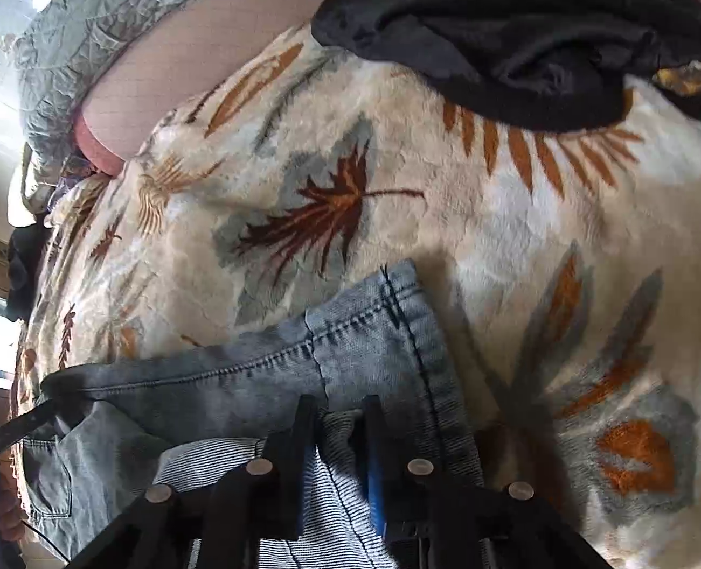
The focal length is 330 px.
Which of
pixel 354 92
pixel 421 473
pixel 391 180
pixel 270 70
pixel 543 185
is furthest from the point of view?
pixel 270 70

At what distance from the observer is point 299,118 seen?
0.867 feet

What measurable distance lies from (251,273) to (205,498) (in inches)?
6.65

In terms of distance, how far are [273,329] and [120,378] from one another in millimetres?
185

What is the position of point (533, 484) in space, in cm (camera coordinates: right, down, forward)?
(7.6, 7.8, 10.0)

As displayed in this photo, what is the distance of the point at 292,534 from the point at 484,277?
0.13 meters

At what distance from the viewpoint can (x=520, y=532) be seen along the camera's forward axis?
4.9 centimetres

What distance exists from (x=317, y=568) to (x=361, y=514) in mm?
44

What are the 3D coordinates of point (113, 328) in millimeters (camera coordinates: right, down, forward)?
(-264, 43, 299)

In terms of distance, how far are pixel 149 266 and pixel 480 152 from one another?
314mm

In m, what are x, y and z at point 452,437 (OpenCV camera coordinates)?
(0.042, 0.060, 0.117)

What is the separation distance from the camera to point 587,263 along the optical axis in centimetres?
12.4

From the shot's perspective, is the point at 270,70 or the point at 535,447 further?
the point at 270,70

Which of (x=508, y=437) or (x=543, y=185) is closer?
(x=508, y=437)

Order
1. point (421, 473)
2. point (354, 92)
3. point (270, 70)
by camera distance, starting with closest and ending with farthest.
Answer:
point (421, 473) → point (354, 92) → point (270, 70)

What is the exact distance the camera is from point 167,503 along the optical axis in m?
0.06

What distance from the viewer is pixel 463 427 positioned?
0.384 ft

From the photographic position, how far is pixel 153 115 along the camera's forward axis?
1.602ft

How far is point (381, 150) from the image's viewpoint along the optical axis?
0.21 m

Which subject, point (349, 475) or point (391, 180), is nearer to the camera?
point (349, 475)

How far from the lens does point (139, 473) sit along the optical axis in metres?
0.17

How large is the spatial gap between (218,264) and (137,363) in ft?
0.38

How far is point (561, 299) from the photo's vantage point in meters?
0.12
